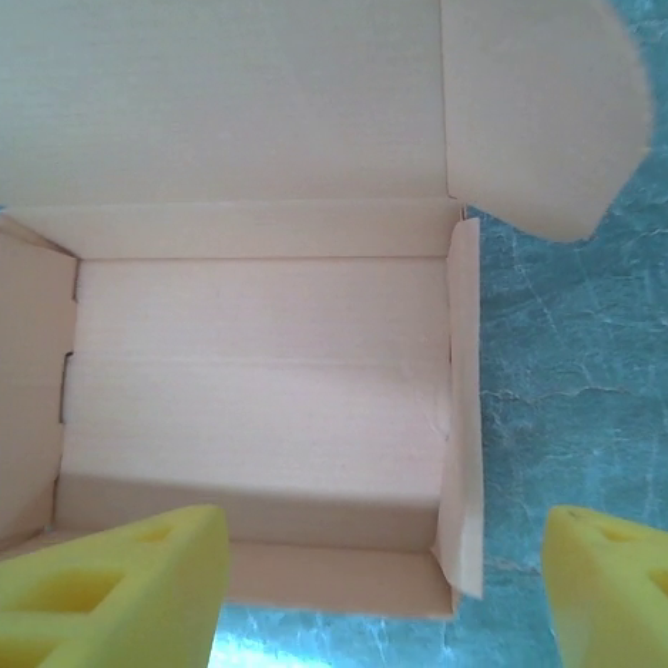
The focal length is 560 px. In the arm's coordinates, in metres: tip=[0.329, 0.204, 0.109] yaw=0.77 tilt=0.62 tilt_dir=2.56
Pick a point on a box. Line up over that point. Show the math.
Box: pixel (224, 296)
Going straight down, the gripper lands at: (427, 470)
Gap right in the image ~ -0.073 m
Gap up in the image ~ 0.060 m
Image right, in the arm's axes = (cos(yaw), sin(yaw)) = (cos(0.77), sin(0.77)) = (0.718, 0.696)
Image up, in the arm's axes = (-sin(yaw), cos(yaw)) = (-0.696, 0.718)
Move = gap right * image right + gap up * image up = -0.073 * (0.718, 0.696) + 0.060 * (-0.696, 0.718) = (-0.094, -0.008) m
Goal = tip + move = (0.329, 0.204) + (-0.094, -0.008) = (0.235, 0.196) m
Length of the move = sqrt((-0.094)**2 + (-0.008)**2) = 0.094 m
Lined up before moving (within 0.02 m)? 0.094 >= 0.02, so no
